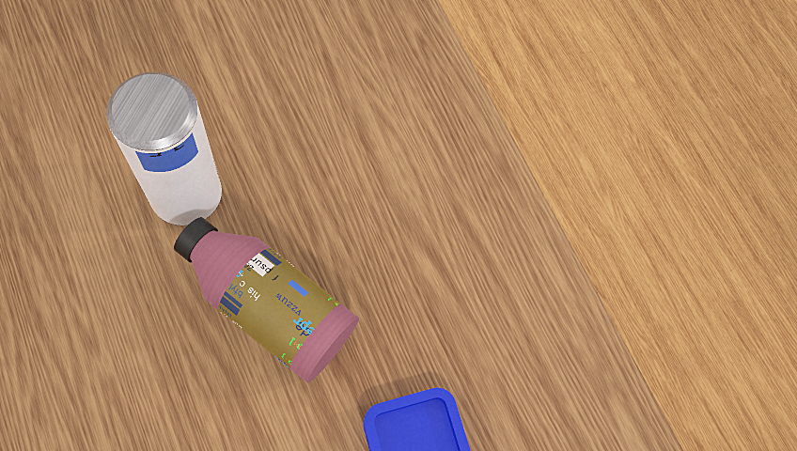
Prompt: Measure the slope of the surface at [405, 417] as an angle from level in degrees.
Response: Around 0 degrees.

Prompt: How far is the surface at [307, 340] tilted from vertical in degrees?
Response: Around 69 degrees.

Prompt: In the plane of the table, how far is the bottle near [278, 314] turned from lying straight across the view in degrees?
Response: Around 38 degrees.

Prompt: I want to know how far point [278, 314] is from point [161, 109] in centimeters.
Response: Around 15cm.

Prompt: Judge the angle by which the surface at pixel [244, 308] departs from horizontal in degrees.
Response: Around 43 degrees.

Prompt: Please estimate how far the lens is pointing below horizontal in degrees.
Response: Around 69 degrees.

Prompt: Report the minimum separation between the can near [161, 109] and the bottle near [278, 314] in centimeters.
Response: Around 1cm.

